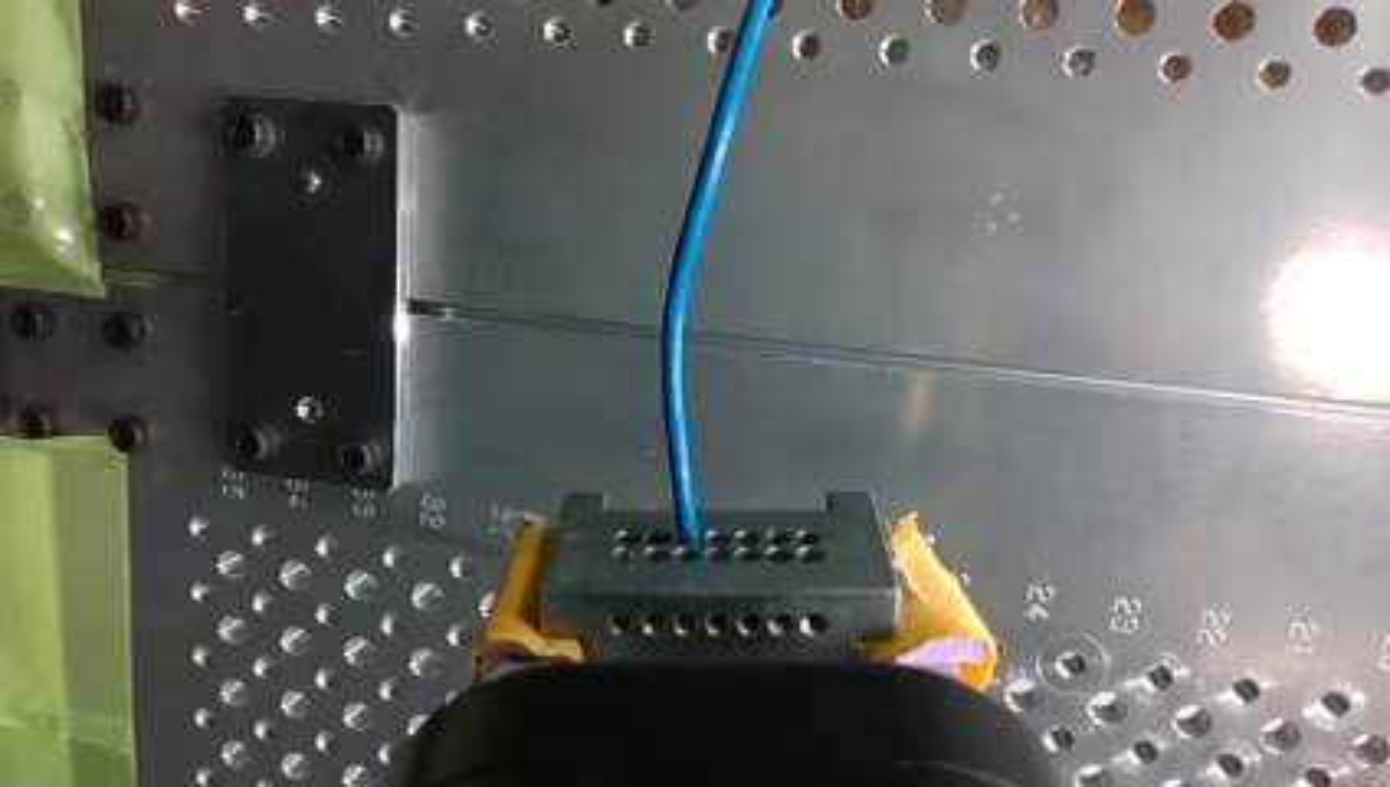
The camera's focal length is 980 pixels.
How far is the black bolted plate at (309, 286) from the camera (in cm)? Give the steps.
Physical span ≈ 9.8 cm
Edge pixels: (309, 103), (309, 480)
Apparent span = 480 − 103 = 377 px
Depth = focal length × physical span / apparent span = 980 × 9.8 / 377 = 25.5 cm
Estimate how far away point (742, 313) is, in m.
0.243
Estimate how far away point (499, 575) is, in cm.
26.9
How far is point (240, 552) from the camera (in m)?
0.283
